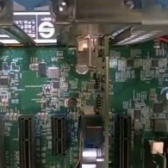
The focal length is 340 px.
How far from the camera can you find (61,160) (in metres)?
0.219

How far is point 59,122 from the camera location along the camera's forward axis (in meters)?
0.211

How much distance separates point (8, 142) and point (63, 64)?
62mm

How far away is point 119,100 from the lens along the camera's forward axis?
22.0 cm

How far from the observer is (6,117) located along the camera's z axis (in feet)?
0.705

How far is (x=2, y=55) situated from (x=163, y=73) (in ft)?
0.338

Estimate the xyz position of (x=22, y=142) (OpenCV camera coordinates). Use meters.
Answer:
(-0.039, 0.037, 0.212)

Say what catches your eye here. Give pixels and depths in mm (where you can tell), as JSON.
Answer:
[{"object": "gpu", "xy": [94, 150]}, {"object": "green motherboard", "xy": [38, 76], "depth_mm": 215}]

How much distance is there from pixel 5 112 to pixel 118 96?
0.073 meters

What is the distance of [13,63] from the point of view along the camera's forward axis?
0.214m

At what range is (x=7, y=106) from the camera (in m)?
0.214

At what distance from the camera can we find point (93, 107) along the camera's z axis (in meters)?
0.217

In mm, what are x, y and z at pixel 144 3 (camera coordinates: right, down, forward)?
(18, -25, 107)

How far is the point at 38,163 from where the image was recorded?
0.218m

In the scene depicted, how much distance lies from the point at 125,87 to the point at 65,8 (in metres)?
0.121
